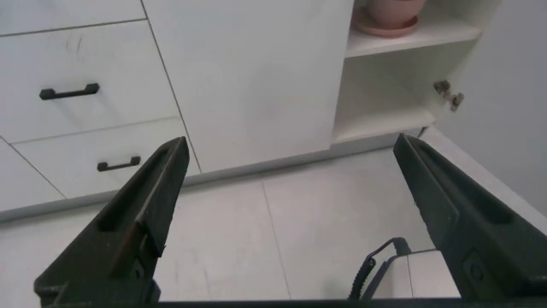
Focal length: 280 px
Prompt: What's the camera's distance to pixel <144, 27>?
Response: It's roughly 19.1 in from the lens.

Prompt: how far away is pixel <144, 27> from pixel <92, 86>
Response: They're about 6.1 in apart.

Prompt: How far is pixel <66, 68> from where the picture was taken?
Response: Close to 19.9 in.

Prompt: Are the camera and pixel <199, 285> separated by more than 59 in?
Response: No.

